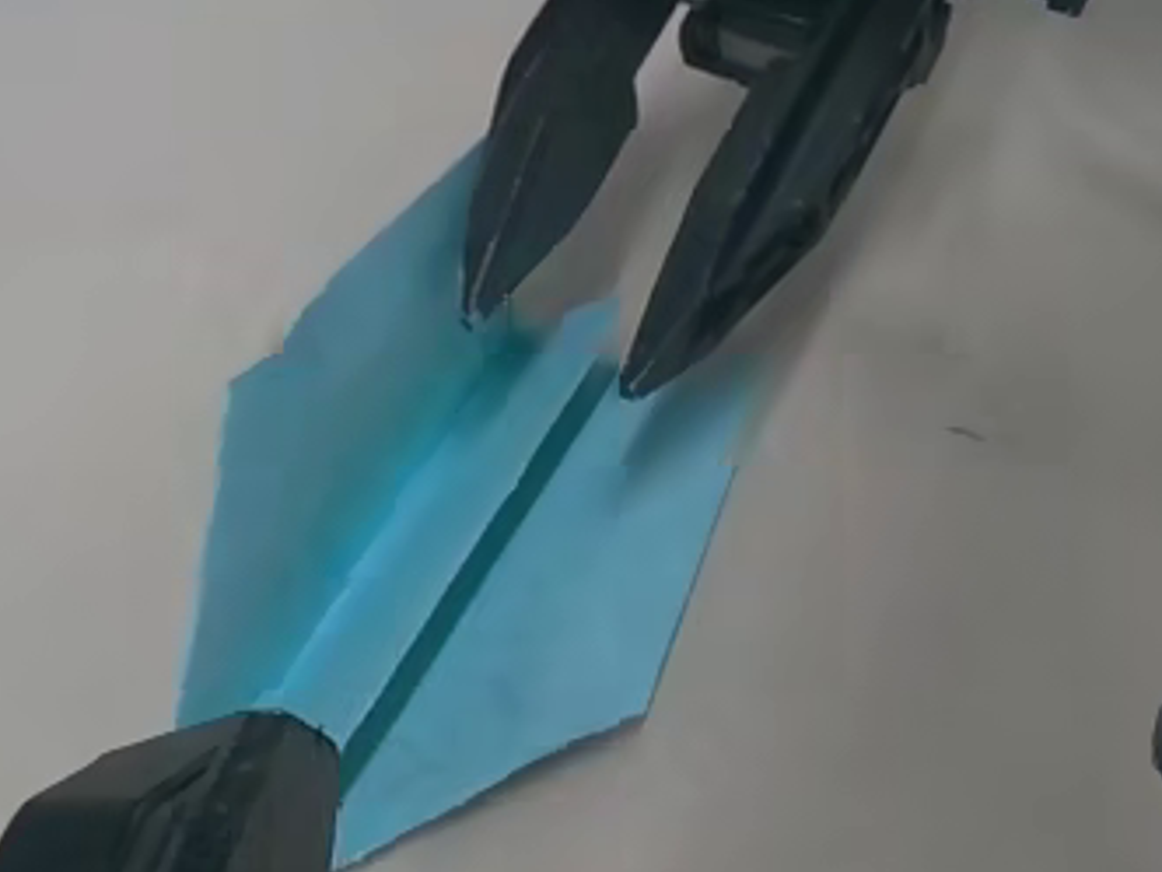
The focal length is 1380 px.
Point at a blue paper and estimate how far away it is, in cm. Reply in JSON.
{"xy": [460, 537], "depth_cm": 22.7}
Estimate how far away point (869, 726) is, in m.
0.207
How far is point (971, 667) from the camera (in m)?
0.212
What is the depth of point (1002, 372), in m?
0.249
